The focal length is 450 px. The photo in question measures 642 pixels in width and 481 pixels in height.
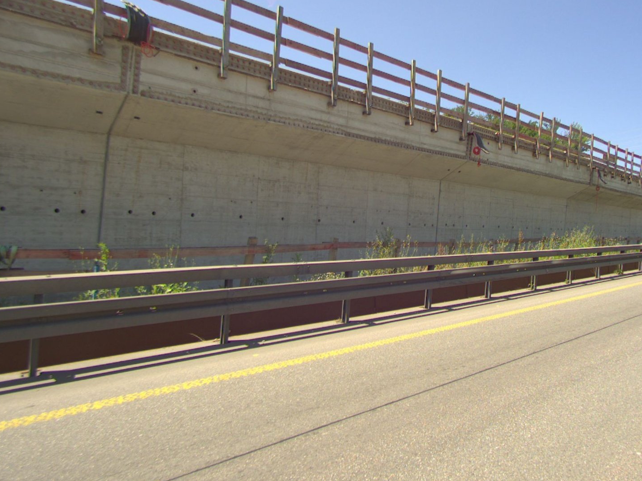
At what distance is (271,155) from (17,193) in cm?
492

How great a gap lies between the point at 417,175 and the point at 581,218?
42.5 ft

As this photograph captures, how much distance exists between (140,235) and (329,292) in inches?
181

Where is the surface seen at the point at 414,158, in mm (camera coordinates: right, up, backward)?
(2713, 2290, -12651)

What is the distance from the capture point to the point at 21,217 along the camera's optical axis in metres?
7.95

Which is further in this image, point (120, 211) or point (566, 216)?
point (566, 216)

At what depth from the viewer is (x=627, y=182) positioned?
74.6 ft

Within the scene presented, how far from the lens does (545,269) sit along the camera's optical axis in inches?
396

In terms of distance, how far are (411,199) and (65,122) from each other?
926cm

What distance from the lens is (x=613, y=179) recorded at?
21.4 metres

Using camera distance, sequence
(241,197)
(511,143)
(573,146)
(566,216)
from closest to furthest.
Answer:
(241,197) < (511,143) < (573,146) < (566,216)

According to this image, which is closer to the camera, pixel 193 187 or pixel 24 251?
pixel 24 251

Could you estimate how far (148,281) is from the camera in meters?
5.18

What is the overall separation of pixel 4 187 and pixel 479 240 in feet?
37.4

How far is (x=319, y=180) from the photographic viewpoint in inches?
455

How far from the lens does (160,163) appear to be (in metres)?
9.19

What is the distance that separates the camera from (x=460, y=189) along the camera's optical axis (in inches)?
599

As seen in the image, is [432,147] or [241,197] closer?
[241,197]

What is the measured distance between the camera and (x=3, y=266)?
784 centimetres

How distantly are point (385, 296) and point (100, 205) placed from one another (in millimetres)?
5583

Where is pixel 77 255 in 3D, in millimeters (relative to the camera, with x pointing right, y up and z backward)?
(-3546, -200, -6822)

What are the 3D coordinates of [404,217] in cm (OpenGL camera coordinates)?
(257, 69, -1355)

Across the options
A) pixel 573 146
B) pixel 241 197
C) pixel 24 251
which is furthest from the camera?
pixel 573 146
